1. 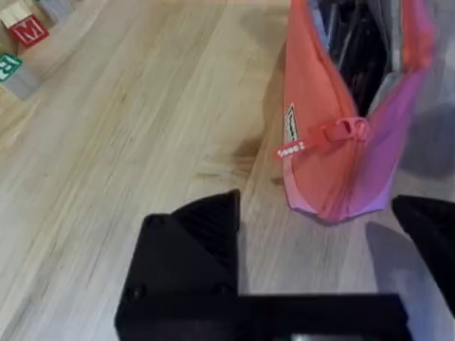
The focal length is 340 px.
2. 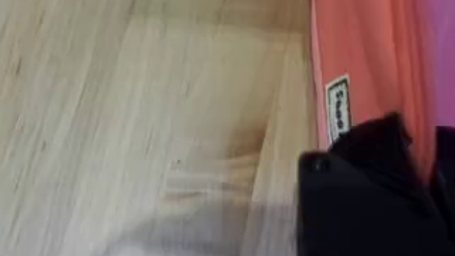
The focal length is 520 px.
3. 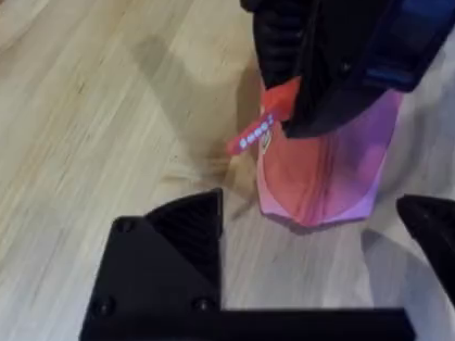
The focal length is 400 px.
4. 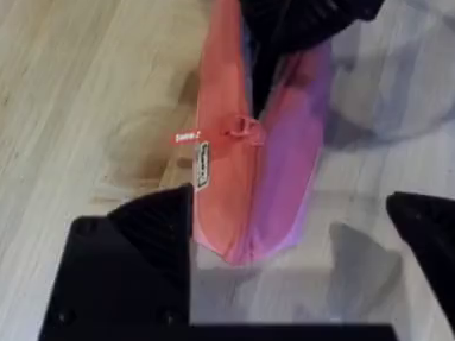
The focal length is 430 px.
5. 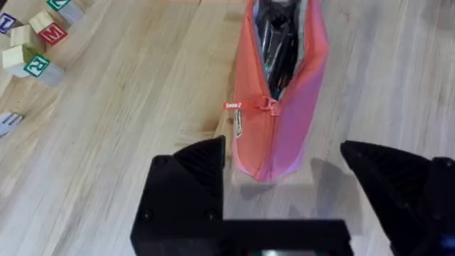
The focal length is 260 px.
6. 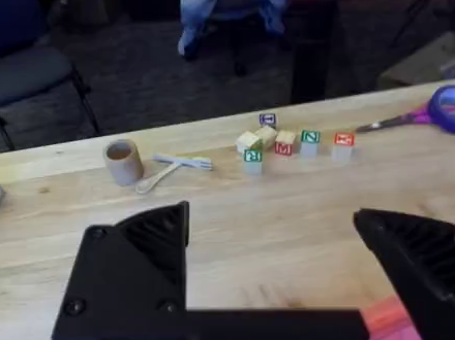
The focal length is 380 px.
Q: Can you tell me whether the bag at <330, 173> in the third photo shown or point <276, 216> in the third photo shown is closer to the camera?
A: The bag at <330, 173> in the third photo shown.
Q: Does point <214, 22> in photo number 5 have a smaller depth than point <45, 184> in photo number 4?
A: No.
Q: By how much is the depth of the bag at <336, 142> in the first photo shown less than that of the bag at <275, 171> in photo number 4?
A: 2.2 in.
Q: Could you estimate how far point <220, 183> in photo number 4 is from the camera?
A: ~10.2 in.
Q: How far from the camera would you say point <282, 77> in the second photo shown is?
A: ~11.3 in.
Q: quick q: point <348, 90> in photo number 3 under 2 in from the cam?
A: No.
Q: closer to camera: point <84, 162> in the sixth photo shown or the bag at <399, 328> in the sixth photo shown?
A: The bag at <399, 328> in the sixth photo shown.
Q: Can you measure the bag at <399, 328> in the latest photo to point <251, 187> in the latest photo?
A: ~11.7 in.
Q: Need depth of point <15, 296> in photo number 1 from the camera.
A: ~11.2 in.
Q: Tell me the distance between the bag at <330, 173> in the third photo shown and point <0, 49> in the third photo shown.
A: ~12.7 in.
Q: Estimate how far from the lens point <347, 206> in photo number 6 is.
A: ~23.3 in.
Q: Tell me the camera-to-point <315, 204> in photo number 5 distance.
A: ~11.8 in.
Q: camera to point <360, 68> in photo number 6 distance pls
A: ~97.2 in.
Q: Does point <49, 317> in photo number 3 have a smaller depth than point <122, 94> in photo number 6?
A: Yes.
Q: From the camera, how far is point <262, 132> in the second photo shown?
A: ~11.1 in.
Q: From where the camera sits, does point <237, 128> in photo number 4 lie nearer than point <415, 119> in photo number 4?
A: Yes.
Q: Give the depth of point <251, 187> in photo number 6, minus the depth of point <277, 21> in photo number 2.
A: 13.0 in.
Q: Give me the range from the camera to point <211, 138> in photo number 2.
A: ~11.2 in.
